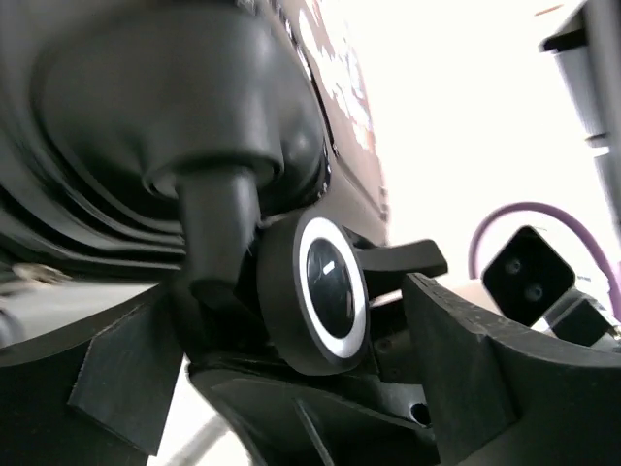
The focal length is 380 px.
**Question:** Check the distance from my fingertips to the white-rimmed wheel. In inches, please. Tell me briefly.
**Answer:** About 1.4 inches.

